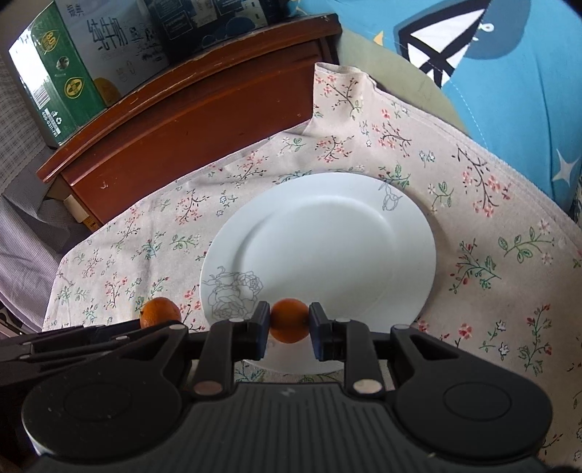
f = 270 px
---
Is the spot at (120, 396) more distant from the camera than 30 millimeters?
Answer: Yes.
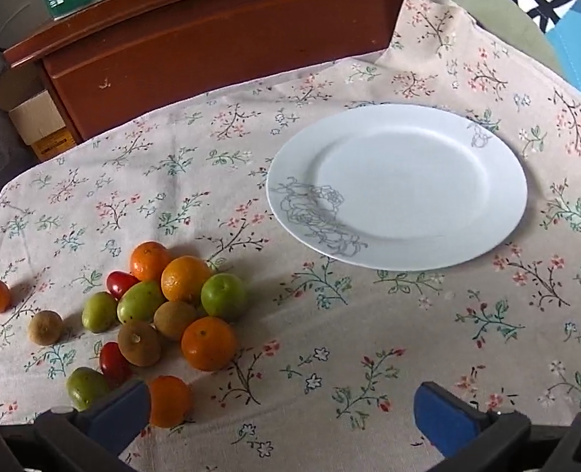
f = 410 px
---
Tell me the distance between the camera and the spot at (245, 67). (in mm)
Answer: 457 millimeters.
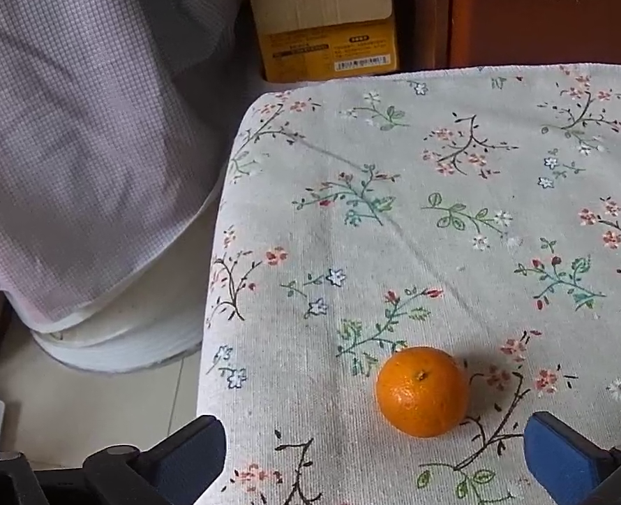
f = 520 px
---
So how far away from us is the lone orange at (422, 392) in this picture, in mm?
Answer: 168 millimeters.
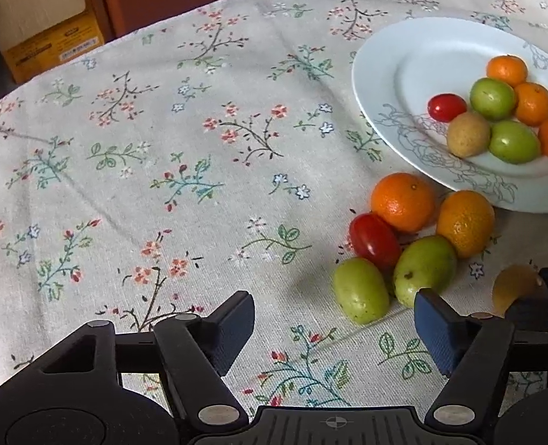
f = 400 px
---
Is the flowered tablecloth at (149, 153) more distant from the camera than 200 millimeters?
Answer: Yes.
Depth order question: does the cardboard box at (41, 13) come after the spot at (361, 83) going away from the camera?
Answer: Yes.
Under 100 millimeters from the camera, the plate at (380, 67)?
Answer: No.
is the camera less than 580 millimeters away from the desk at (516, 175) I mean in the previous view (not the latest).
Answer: Yes.
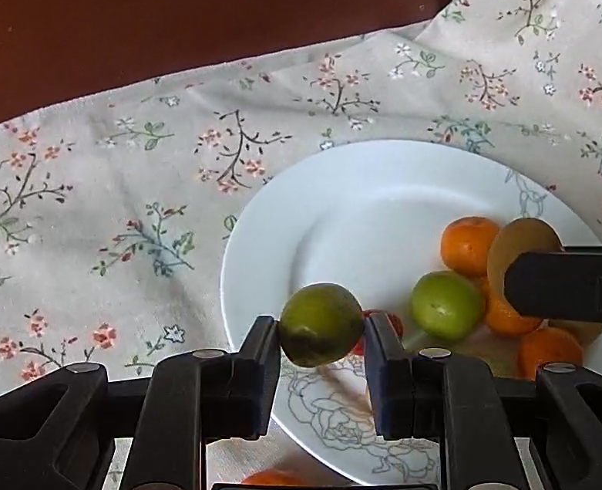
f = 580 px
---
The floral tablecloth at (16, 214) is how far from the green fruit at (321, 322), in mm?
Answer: 196 millimeters.
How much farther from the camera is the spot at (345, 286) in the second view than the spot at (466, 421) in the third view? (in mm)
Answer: 81 millimeters.
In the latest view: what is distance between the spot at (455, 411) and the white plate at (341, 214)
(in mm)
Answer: 212 millimeters.
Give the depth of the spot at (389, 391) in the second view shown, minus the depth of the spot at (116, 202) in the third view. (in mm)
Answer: -251 millimeters.
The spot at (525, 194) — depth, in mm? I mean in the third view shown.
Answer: 258 millimeters.
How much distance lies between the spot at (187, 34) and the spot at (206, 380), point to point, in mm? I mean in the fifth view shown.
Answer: 272 millimeters.
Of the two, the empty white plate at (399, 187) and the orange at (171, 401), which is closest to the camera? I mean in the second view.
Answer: The orange.
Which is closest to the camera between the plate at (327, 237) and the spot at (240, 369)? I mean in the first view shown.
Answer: The spot at (240, 369).
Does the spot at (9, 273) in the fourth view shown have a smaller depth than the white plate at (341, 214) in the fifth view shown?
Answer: Yes.
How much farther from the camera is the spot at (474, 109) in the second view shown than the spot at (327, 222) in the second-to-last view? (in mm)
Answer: 157 millimeters.
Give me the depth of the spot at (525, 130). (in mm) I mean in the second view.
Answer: 311 millimeters.
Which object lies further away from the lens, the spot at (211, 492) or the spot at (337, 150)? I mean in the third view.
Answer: The spot at (337, 150).
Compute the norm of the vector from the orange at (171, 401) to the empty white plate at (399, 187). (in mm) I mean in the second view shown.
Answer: 226 millimeters.
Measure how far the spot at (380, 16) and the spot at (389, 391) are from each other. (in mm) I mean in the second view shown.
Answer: 411 millimeters.
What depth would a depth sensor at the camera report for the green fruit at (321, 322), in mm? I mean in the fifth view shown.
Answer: 149 millimeters.
